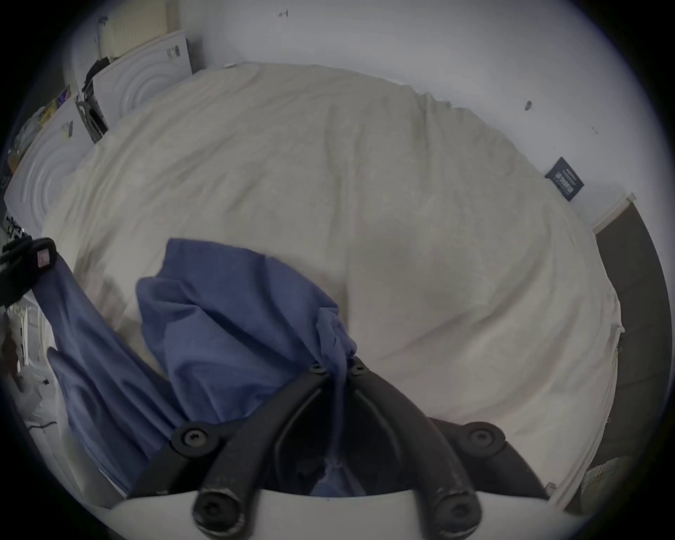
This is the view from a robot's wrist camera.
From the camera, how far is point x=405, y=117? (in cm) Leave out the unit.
28.5
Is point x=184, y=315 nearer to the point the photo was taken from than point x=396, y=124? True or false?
true
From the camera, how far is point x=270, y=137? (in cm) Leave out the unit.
21.5
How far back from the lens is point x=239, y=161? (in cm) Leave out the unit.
19.2
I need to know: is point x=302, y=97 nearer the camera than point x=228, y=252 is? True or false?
false
